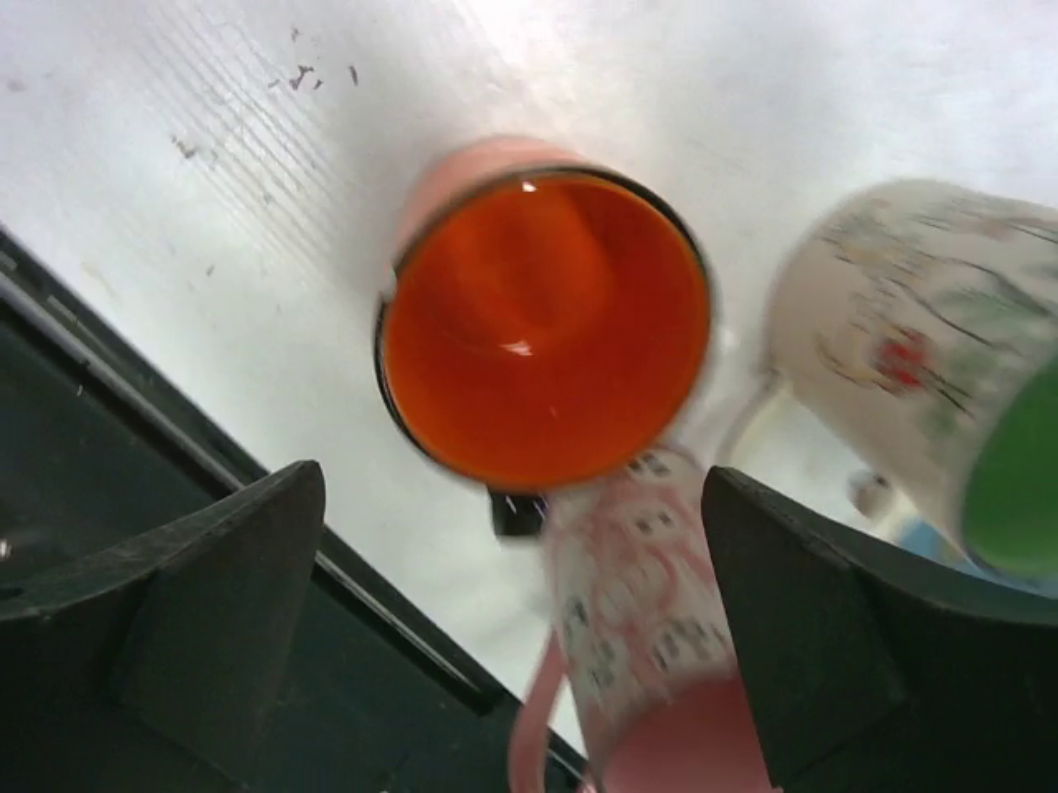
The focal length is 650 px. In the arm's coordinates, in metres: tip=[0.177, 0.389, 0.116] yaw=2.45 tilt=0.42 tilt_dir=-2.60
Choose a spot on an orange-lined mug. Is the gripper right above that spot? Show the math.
Orange-lined mug: pixel (546, 314)
Spot straight below the gripper: (474, 315)
Offset right in the image ≈ 0.028 m
Offset up in the image ≈ 0.000 m
Image right, in the arm's axes = (cos(yaw), sin(yaw)) = (cos(2.45), sin(2.45)) = (-0.770, 0.638)
Image up, in the arm's axes = (-sin(yaw), cos(yaw)) = (-0.638, -0.770)
Move = offset right · image right + offset up · image up = 0.028 · (-0.770, 0.638) + 0.000 · (-0.638, -0.770) = (-0.022, 0.018) m
Goal = tip + move = (0.177, 0.389) + (-0.022, 0.018) = (0.155, 0.407) m
Length of the move = √((-0.022)² + 0.018²) = 0.028 m
Lined up (within 0.02 m)? 0.028 ≥ 0.02, so no
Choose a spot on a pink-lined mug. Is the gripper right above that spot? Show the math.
Pink-lined mug: pixel (640, 636)
Spot straight below the gripper: (474, 315)
Offset right in the image ≈ 0.043 m
Offset up in the image ≈ -0.074 m
Image right, in the arm's axes = (cos(yaw), sin(yaw)) = (cos(2.45), sin(2.45)) = (-0.770, 0.638)
Image up, in the arm's axes = (-sin(yaw), cos(yaw)) = (-0.638, -0.770)
Move = offset right · image right + offset up · image up = 0.043 · (-0.770, 0.638) + (-0.074) · (-0.638, -0.770) = (0.014, 0.084) m
Goal = tip + move = (0.177, 0.389) + (0.014, 0.084) = (0.191, 0.473) m
Length of the move = √(0.014² + 0.084²) = 0.085 m
Lined up (within 0.02 m)? 0.085 ≥ 0.02, so no
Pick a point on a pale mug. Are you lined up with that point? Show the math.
Pale mug: pixel (913, 322)
Spot straight below the gripper: (474, 315)
Offset right in the image ≈ 0.125 m
Offset up in the image ≈ 0.017 m
Image right, in the arm's axes = (cos(yaw), sin(yaw)) = (cos(2.45), sin(2.45)) = (-0.770, 0.638)
Image up, in the arm's axes = (-sin(yaw), cos(yaw)) = (-0.638, -0.770)
Move = offset right · image right + offset up · image up = 0.125 · (-0.770, 0.638) + 0.017 · (-0.638, -0.770) = (-0.107, 0.067) m
Goal = tip + move = (0.177, 0.389) + (-0.107, 0.067) = (0.070, 0.456) m
Length of the move = √((-0.107)² + 0.067²) = 0.126 m
Lined up (within 0.02 m)? 0.126 ≥ 0.02, so no
